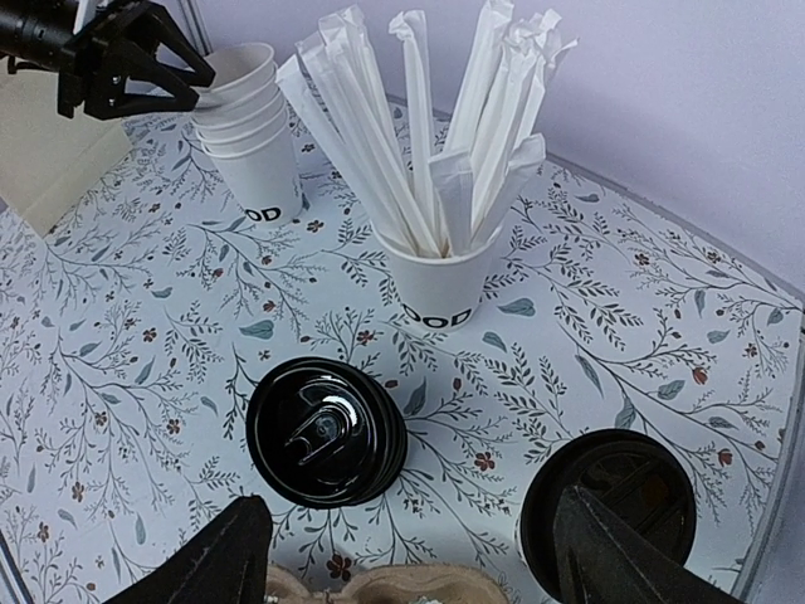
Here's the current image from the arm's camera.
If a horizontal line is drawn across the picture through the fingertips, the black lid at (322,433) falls above it.
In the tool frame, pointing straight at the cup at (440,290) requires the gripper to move down.
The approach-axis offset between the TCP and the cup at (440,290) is 20 cm.
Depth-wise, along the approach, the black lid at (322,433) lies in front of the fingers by 13 cm.
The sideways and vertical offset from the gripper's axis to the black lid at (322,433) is 5 cm left and 9 cm down.
